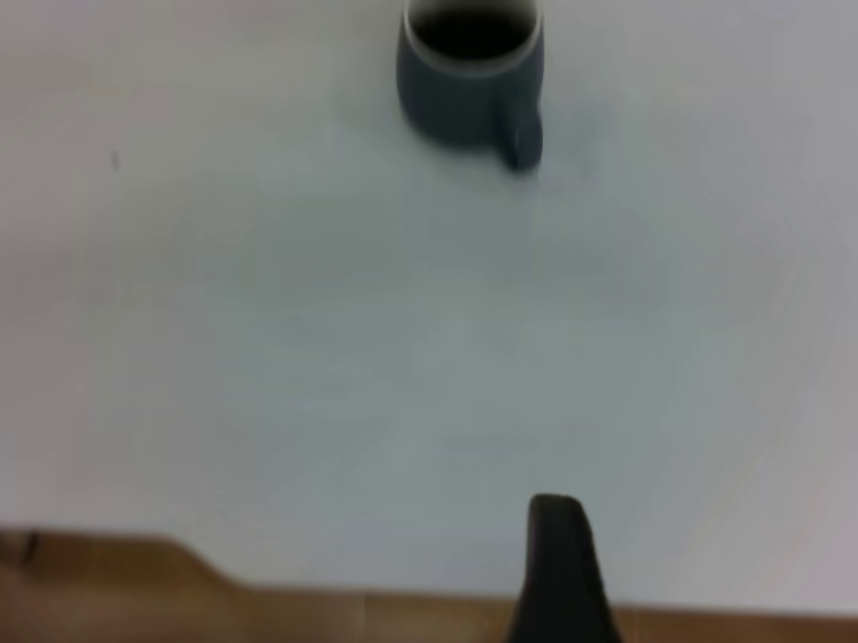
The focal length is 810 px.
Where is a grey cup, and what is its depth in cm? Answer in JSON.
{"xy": [469, 79], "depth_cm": 45.9}
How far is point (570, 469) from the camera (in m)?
0.480
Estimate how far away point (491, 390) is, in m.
0.494
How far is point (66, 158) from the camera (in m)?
0.537
